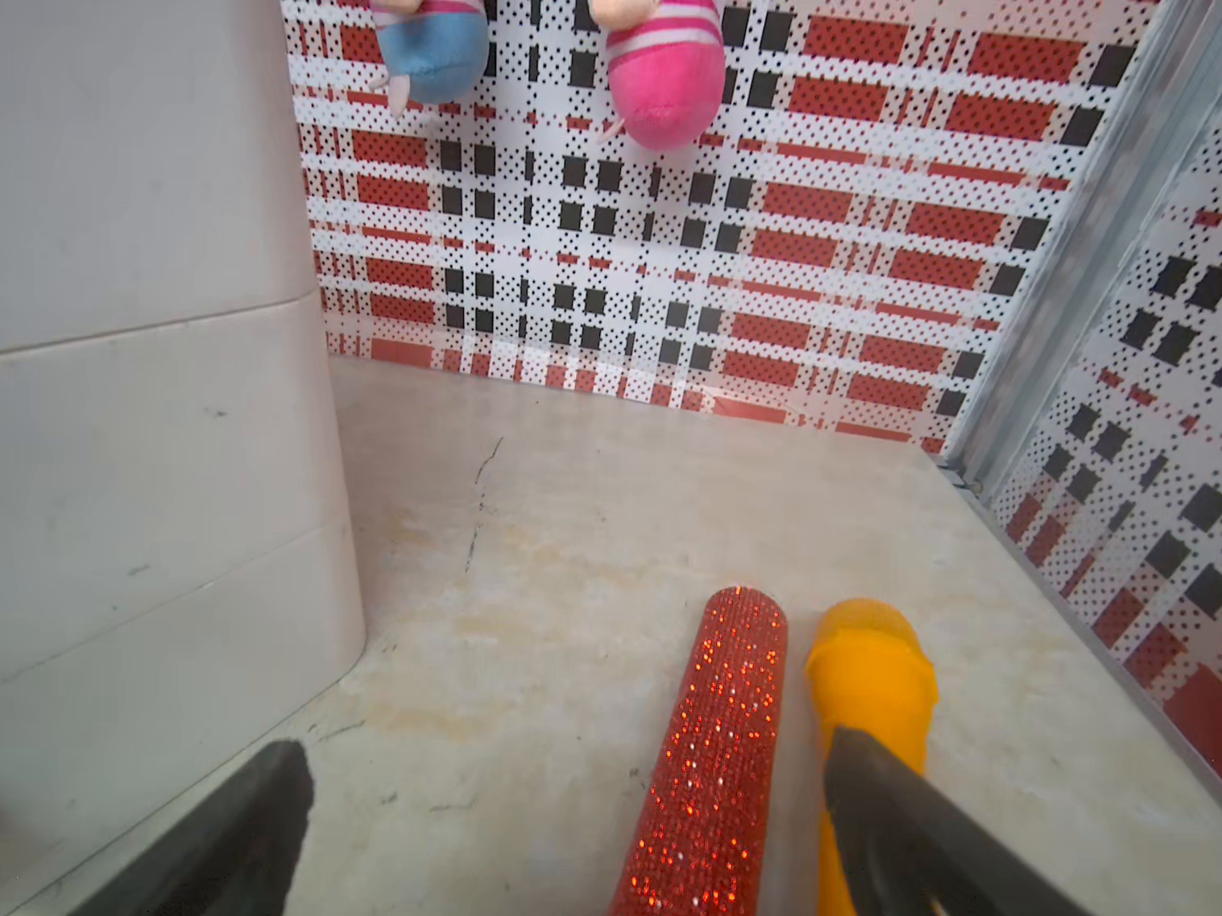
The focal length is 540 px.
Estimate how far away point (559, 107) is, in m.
0.450
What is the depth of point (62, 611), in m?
0.144
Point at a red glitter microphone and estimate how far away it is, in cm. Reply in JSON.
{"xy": [681, 911], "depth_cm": 15.1}
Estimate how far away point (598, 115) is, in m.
0.448
